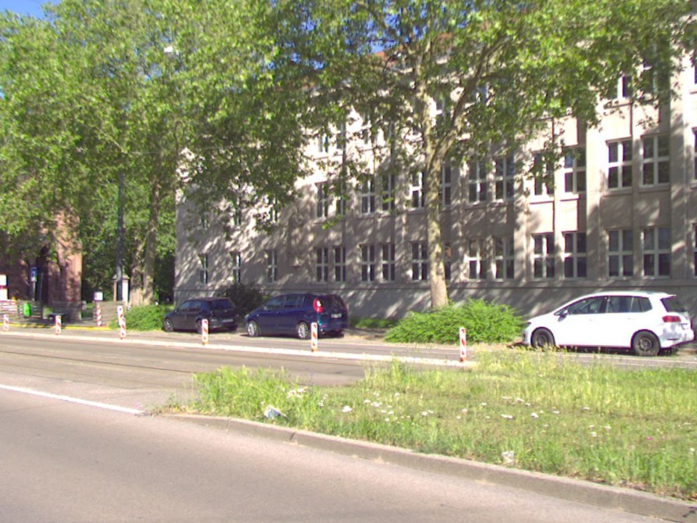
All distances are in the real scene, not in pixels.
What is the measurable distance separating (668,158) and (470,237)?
9.05m

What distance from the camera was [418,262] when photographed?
35.6m

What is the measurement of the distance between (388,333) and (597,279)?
8860mm

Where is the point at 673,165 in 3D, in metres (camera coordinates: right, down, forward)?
(12.22, -3.50, 27.31)

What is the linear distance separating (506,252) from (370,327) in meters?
7.20

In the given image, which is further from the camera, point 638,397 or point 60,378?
point 60,378

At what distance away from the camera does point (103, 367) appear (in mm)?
13947

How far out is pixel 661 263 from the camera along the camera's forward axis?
3346 cm

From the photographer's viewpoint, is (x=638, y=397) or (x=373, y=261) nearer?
(x=638, y=397)

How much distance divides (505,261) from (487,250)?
979mm

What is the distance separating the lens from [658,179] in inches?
1108

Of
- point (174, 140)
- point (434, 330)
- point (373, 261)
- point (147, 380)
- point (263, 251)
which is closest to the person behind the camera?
point (147, 380)

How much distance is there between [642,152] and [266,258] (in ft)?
71.9

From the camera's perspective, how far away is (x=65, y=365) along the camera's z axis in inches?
567

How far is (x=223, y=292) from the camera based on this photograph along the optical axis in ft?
146

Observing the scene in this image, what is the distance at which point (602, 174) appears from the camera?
2937cm

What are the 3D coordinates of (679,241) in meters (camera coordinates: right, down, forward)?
(12.35, -0.70, 27.09)

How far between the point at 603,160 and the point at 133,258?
6092 centimetres

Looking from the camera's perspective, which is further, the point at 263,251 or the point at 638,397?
the point at 263,251

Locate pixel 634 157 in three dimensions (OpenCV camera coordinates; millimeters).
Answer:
(13120, -4649, 33359)

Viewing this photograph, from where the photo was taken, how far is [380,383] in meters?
10.2

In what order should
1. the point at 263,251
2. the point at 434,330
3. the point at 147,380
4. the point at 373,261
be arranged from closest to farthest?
the point at 147,380, the point at 434,330, the point at 373,261, the point at 263,251

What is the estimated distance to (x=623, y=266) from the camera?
2895 cm
